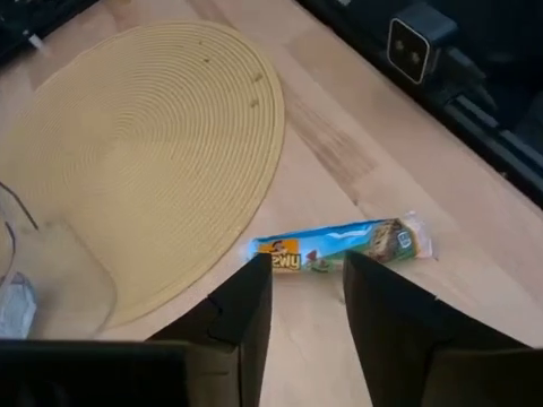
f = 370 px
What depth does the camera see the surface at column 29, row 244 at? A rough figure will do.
roughly 14 inches
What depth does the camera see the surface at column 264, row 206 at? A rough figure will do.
roughly 12 inches
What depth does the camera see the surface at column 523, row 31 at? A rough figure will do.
roughly 13 inches
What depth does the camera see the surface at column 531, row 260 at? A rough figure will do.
roughly 9 inches
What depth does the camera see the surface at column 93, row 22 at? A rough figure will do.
roughly 21 inches
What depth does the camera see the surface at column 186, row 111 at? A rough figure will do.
roughly 15 inches
